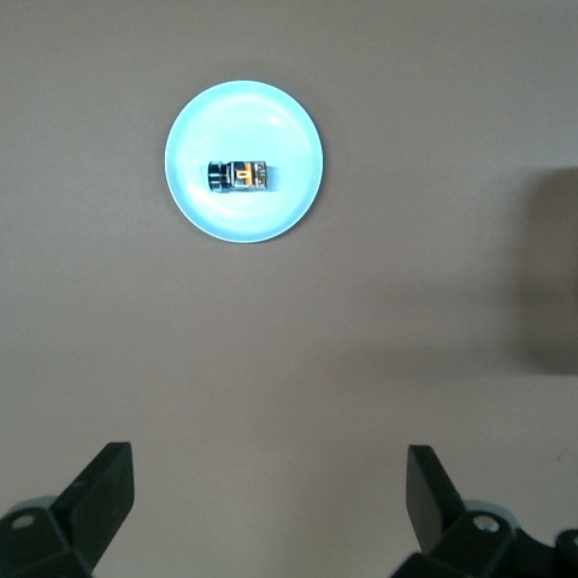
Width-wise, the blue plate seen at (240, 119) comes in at 18 cm.
